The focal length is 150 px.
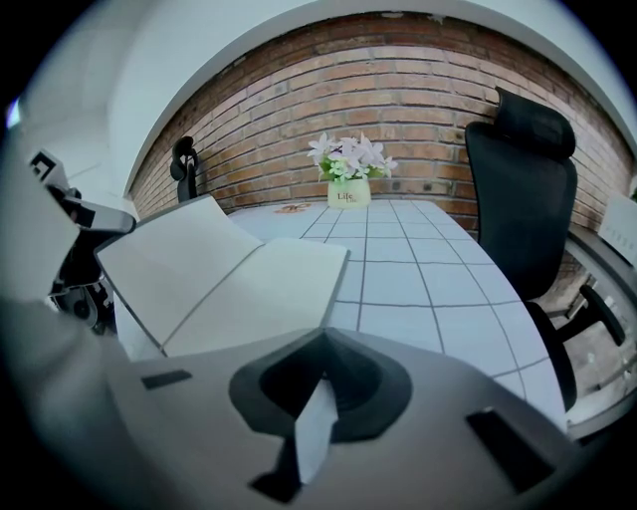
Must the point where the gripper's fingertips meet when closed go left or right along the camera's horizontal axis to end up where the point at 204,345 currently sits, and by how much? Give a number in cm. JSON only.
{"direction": "left", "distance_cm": 11.5}

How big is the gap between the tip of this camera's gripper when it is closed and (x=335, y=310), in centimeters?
3.0

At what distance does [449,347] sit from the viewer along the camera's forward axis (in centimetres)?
8.1

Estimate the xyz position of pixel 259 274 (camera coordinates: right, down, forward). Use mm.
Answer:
(-83, 26, 181)

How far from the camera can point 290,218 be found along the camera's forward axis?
39.0cm

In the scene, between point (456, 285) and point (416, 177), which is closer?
point (456, 285)

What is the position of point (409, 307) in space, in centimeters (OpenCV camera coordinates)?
(7.7, 4.8, 12.0)

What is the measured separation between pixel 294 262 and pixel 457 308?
18.8 cm

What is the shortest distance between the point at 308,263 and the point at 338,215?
0.209 meters

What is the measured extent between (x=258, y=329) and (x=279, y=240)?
0.517 feet

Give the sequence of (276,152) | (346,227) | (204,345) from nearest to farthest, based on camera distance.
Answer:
(204,345)
(346,227)
(276,152)

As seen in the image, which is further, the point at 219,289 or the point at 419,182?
the point at 419,182

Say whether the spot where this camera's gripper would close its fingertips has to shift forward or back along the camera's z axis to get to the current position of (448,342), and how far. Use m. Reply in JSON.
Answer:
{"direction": "back", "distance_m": 0.022}

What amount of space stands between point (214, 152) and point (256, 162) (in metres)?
0.293

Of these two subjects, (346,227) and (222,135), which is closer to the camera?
(346,227)

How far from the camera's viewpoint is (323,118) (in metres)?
0.408

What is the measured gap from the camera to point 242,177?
615mm

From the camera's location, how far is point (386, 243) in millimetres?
218

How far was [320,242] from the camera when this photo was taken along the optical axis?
0.814 feet

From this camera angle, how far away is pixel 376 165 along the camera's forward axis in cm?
32.6

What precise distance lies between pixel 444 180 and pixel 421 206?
0.190 m

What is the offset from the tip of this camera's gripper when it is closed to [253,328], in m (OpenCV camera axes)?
(-0.062, 0.020, 0.022)

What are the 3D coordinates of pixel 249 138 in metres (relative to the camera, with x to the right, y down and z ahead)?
(-0.319, -0.490, 0.506)

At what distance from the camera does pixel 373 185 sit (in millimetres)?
488

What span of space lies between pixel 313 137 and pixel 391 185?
32.7cm

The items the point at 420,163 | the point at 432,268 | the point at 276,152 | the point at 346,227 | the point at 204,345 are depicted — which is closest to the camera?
the point at 204,345

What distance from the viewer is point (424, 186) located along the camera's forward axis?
0.432 m
